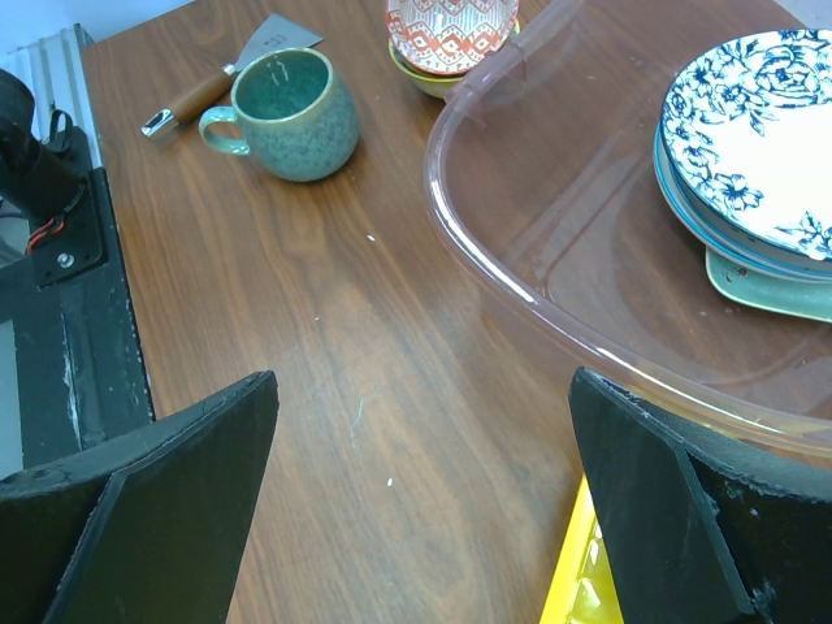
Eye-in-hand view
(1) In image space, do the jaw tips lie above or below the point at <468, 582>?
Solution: above
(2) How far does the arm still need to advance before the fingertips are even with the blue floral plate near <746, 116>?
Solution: approximately 278 mm
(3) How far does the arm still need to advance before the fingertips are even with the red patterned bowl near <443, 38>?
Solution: approximately 441 mm
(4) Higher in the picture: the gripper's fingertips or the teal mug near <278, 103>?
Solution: the teal mug near <278, 103>
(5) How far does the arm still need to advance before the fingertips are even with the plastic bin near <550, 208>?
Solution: approximately 284 mm
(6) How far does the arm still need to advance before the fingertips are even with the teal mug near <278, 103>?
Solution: approximately 386 mm
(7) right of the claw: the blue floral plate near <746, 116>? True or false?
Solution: true
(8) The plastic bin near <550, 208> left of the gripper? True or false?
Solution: false
